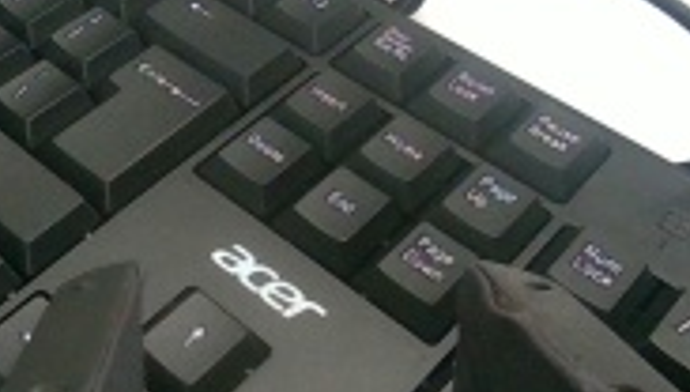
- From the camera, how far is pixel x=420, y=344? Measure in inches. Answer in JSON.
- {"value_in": 5.4}
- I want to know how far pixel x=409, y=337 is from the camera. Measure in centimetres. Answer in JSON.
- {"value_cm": 13.9}
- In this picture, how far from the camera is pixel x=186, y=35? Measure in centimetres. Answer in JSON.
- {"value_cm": 17.6}
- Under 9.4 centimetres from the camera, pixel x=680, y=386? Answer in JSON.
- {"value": false}
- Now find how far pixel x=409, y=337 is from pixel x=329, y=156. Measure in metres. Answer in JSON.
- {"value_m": 0.041}
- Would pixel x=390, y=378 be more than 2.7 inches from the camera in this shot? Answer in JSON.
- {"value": true}
